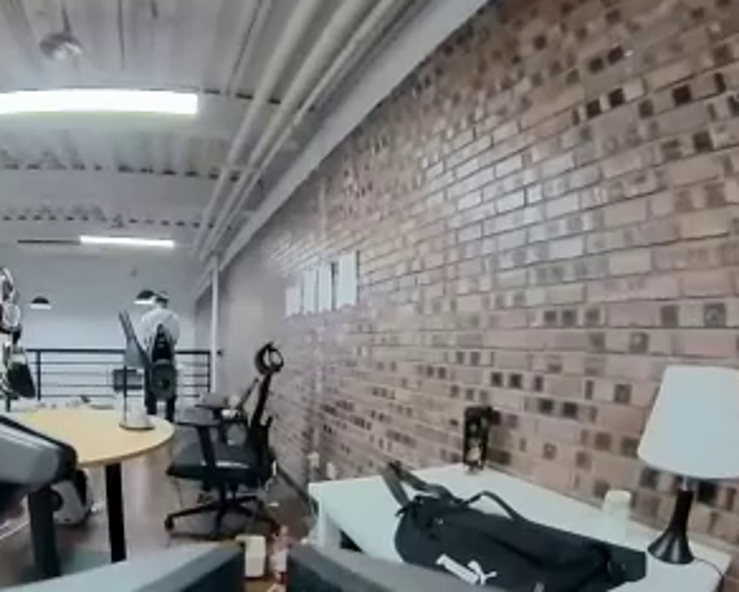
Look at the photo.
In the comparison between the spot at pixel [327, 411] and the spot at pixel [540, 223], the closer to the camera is the spot at pixel [540, 223].
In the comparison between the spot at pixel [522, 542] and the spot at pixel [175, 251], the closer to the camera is the spot at pixel [522, 542].
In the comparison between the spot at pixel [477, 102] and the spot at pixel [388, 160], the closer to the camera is the spot at pixel [477, 102].
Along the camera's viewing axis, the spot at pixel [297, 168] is 3.09 m out.
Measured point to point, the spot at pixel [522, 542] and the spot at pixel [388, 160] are 1.70 m apart.
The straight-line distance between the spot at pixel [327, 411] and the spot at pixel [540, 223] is 1.63 m.
